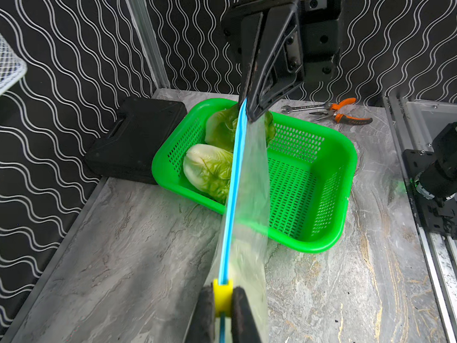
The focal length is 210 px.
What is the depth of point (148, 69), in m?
0.716
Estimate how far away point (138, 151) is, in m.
0.495
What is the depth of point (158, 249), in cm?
43.7
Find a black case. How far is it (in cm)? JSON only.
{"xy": [119, 156], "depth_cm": 49.0}
